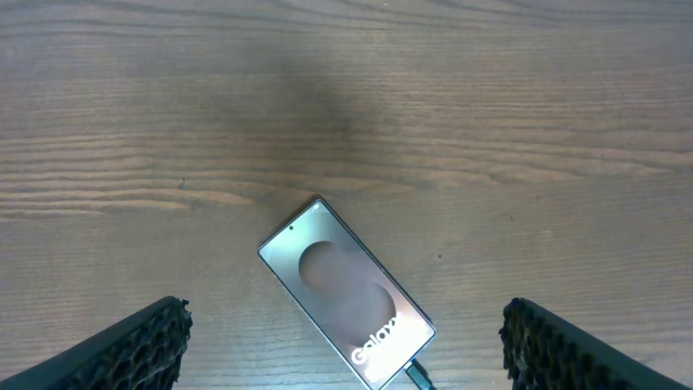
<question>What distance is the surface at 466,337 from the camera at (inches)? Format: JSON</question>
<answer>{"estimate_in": 12.6}</answer>
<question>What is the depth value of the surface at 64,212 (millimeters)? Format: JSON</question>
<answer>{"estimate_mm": 320}</answer>
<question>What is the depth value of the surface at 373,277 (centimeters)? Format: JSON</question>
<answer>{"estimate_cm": 31.7}</answer>
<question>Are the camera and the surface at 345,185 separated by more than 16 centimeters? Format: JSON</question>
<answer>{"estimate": true}</answer>
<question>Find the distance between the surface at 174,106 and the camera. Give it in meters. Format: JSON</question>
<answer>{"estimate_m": 0.355}</answer>
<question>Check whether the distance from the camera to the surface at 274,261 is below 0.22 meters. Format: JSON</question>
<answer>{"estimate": false}</answer>
